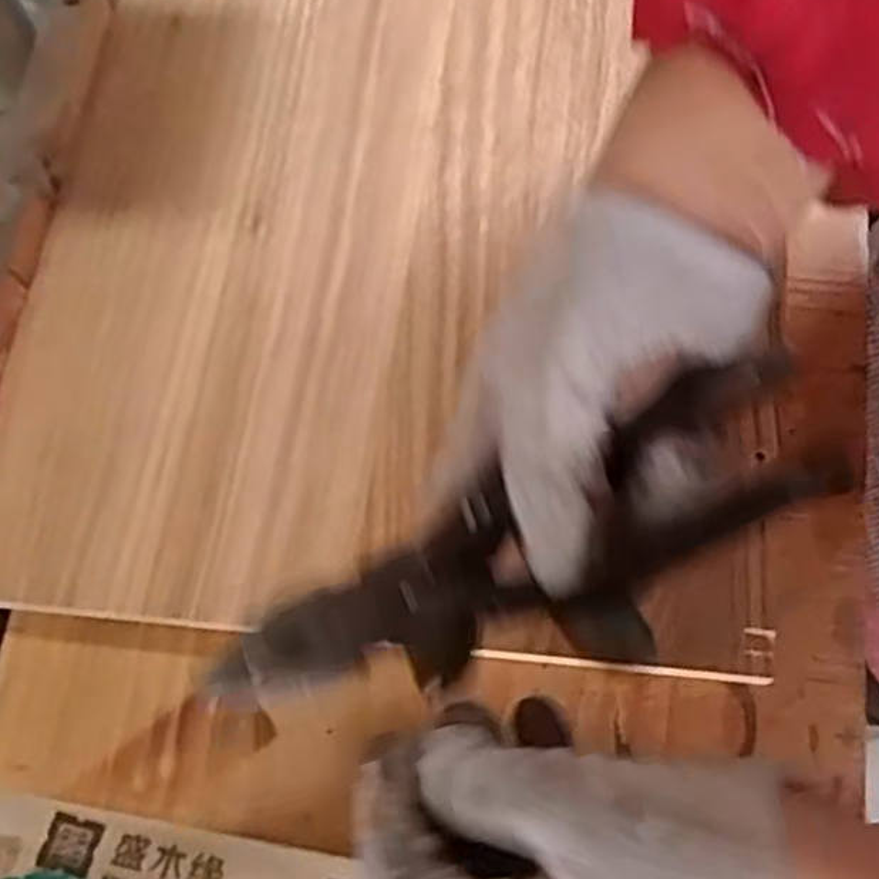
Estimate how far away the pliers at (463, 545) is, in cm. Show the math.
Opposite edges: (226, 651), (776, 387)
Actual size parallel to the image plane ≈ 17.2 cm
Size in the image = √((776 − 226)² + (651 − 387)²) = 610 px
Focal length ≈ 970 px
Distance from the camera = focal length × actual size / size in the image = 970 × 17.2 / 610 = 27.4 cm
